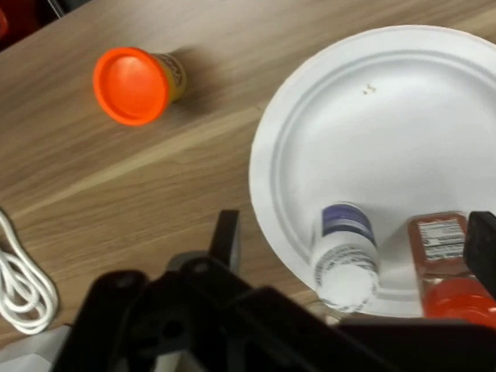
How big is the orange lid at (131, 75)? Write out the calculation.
True size ~ 5.0 cm
Endpoints: (131, 48), (131, 125)
Size in the image = 125 - 48 = 77 px
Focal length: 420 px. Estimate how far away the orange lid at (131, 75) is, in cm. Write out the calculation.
Distance = focal length * true size / size in the image = 420 * 5.0 / 77 = 27.3 cm
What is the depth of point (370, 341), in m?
0.089
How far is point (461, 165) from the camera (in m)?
0.305
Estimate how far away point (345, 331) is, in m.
0.091
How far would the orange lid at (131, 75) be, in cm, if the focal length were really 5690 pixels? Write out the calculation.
Distance = focal length * true size / size in the image = 5690 * 5.0 / 77 = 369.5 cm
